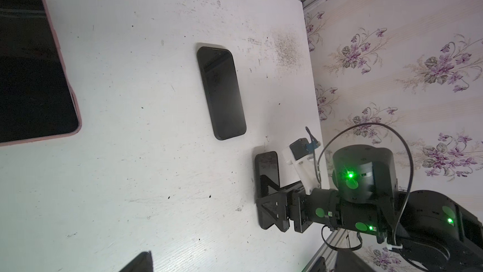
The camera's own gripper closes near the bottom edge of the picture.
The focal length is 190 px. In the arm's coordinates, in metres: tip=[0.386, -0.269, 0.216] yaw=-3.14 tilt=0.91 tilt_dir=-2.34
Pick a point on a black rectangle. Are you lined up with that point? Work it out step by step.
Black rectangle: at (215, 59)
Where the gripper would land if lowered vertically: (137, 212)
Gap right in the picture ~ 0.103 m
Gap up in the picture ~ 0.238 m
Picture right, in the arm's axes = (cos(yaw), sin(yaw)) = (cos(-3.14), sin(-3.14)) = (-1.000, -0.002)
Picture up, in the arm's axes = (-sin(yaw), cos(yaw)) = (0.002, -1.000)
Move = gap right * picture right + gap up * picture up = 0.103 * (-1.000, -0.002) + 0.238 * (0.002, -1.000) = (-0.103, -0.238) m
Target = tip + move = (0.386, -0.269) + (-0.103, -0.238) = (0.283, -0.507) m
Length of the move = sqrt((-0.103)**2 + (-0.238)**2) = 0.259 m
Lined up (within 0.02 m)? 0.259 >= 0.02, so no
